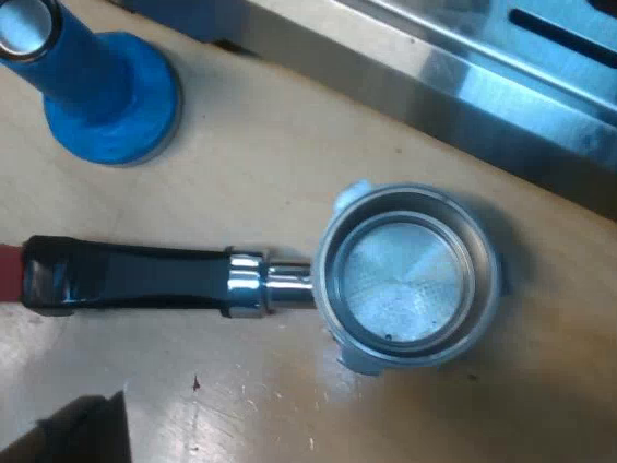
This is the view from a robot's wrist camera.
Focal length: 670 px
Question: relative to the blue tamper, is the dark handle down or up in the photo
a: up
b: down
Answer: b

Question: Is the dark handle narrow enough to fit in a gripper that opens to 40 mm?
a: Yes
b: No
Answer: a

Question: Considering only horizontal position, should the dark handle be moved right or left to be centred in the frame?
a: left
b: right
Answer: b

